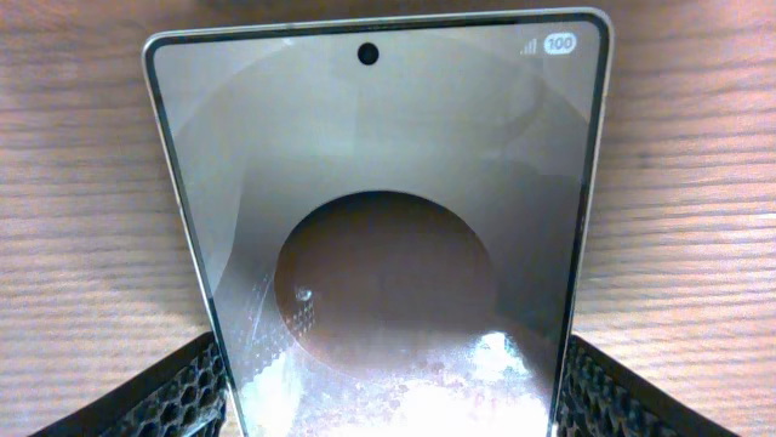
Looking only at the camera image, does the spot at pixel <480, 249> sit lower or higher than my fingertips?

Higher.

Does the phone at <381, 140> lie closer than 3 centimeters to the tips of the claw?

No.

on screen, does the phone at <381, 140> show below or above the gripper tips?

Above.

